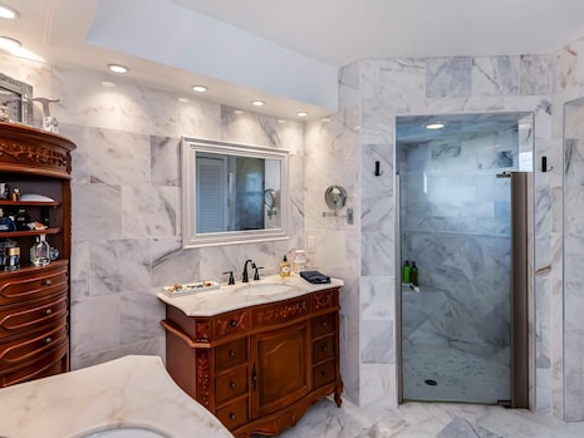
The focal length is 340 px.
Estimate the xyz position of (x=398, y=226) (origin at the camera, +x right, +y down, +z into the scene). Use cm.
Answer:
(82, 6, 262)

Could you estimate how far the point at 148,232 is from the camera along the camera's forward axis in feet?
7.41

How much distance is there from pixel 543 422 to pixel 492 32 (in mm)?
2671

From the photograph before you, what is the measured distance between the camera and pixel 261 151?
2.78 meters

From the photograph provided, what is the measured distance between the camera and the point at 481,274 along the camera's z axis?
2.87 m

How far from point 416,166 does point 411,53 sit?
3.40 feet

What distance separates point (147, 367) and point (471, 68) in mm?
2781

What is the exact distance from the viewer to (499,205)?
105 inches

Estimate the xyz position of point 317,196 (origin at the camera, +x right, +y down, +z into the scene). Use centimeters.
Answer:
(22, -19, 297)

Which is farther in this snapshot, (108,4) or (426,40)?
(426,40)

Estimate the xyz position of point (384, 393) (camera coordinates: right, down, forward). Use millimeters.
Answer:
(708, 1324, 2584)

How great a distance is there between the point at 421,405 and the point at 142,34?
3.09 meters

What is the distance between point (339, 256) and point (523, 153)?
1.58m

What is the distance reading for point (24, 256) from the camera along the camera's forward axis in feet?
5.89

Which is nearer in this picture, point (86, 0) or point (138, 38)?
point (86, 0)

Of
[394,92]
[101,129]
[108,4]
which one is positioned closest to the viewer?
[108,4]

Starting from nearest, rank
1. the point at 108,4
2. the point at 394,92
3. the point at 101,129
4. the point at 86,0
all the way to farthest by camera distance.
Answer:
the point at 86,0 < the point at 108,4 < the point at 101,129 < the point at 394,92

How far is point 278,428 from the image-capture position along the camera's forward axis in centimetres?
219

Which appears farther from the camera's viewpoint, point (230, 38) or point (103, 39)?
point (230, 38)

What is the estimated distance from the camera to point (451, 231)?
10.2ft

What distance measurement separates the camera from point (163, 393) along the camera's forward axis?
109 cm

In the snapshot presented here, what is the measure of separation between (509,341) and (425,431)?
970 mm

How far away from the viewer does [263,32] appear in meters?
2.20
